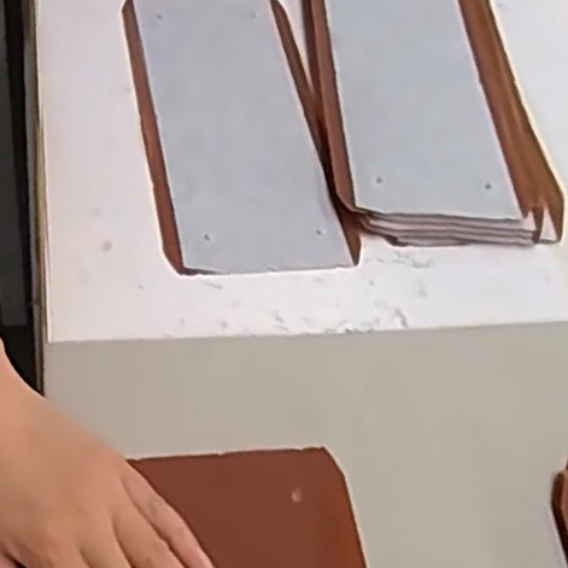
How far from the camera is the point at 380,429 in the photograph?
1.588ft

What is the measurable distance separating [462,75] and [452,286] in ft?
0.583

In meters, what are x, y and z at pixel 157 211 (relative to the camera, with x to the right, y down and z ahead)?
(-0.081, -0.046, 0.522)

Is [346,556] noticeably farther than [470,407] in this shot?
No

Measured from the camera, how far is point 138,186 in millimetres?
528

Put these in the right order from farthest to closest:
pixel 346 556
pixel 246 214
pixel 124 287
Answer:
pixel 246 214
pixel 124 287
pixel 346 556

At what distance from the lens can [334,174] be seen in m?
0.569

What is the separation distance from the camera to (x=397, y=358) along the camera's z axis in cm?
50.6

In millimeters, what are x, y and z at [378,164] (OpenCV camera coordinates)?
(61, -81, 575)

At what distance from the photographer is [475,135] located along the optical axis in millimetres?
602

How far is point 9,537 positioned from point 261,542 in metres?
0.129

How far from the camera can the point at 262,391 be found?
0.477m

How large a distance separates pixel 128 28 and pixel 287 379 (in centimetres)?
29.7

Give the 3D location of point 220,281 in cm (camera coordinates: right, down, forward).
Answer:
(-4.0, -0.2, 50.7)

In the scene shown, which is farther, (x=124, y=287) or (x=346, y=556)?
(x=124, y=287)

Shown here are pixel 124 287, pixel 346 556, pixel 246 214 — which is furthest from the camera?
pixel 246 214

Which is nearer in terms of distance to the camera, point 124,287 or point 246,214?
point 124,287

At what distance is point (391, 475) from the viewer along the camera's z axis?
476 millimetres

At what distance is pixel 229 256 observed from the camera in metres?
0.518

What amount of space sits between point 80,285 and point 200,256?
7.8 centimetres

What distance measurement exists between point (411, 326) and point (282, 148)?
150 millimetres

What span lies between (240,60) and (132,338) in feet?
0.811

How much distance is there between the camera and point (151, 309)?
48.8 cm
